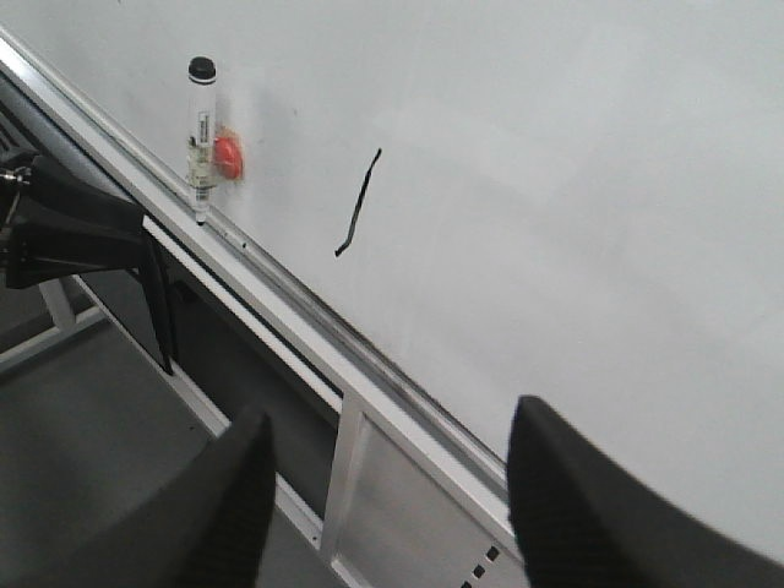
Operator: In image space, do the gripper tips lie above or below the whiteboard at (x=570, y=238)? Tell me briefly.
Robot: The gripper tips appear below the whiteboard at (x=570, y=238) in the image.
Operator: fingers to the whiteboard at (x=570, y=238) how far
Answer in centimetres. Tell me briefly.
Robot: Distance is 14 cm.
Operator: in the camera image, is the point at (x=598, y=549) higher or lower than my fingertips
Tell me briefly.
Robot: In the camera image, the point at (x=598, y=549) appears lower than the fingertips.
